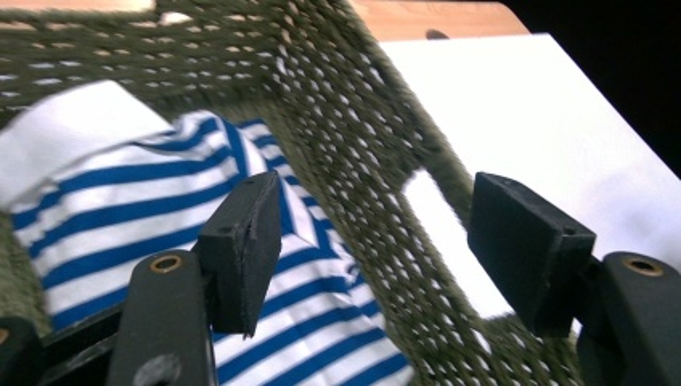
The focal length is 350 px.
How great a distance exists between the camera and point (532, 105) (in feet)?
1.492

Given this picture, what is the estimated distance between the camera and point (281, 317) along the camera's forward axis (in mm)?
190

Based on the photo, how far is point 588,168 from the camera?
431 millimetres

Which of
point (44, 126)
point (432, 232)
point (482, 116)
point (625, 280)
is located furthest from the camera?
point (482, 116)

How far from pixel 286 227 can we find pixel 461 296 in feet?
0.334

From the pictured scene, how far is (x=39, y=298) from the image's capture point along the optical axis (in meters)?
0.174

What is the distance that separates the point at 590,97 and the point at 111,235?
634 mm

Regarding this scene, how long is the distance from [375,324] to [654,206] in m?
0.461

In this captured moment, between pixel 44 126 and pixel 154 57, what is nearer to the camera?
pixel 44 126

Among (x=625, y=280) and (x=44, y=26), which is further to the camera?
(x=44, y=26)

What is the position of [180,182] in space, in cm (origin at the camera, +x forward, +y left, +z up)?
(18.8, 8.6, 0.6)

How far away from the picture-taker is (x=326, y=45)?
0.213 meters

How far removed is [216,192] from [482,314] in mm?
216

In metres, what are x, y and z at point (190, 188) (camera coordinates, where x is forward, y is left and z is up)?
(0.192, 0.083, 0.002)

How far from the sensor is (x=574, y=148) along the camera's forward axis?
1.445 feet

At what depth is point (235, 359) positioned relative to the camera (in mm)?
175

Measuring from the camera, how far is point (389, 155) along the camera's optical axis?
195mm

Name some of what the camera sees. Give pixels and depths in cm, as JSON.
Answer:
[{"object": "striped cloth", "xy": [121, 209], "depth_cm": 16.6}]
